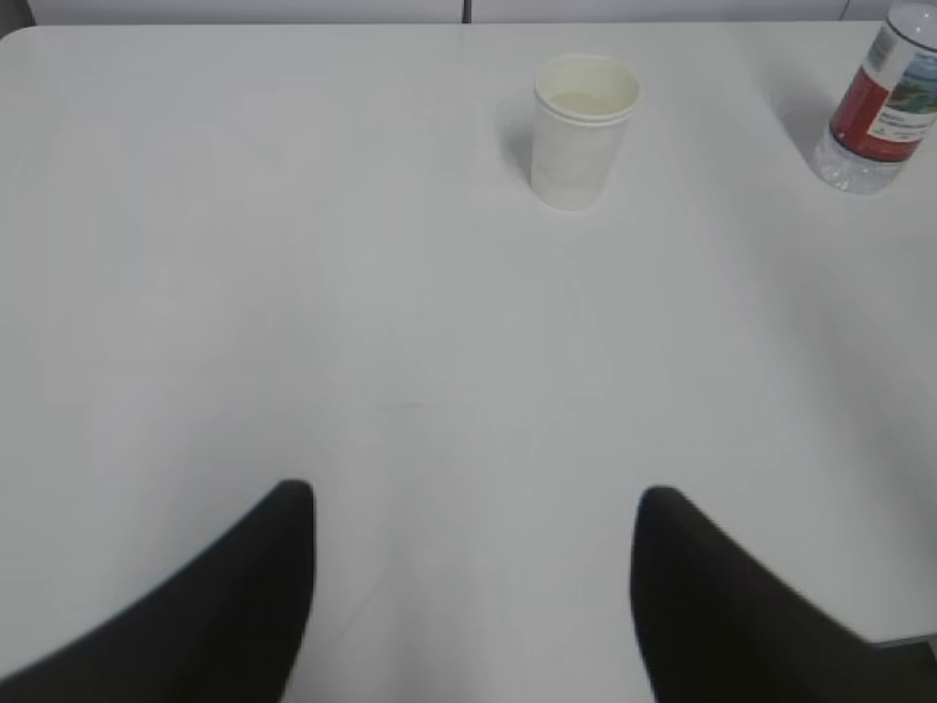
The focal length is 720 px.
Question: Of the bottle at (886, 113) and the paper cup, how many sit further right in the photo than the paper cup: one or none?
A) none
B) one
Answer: B

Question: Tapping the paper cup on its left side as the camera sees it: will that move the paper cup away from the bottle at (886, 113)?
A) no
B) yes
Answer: A

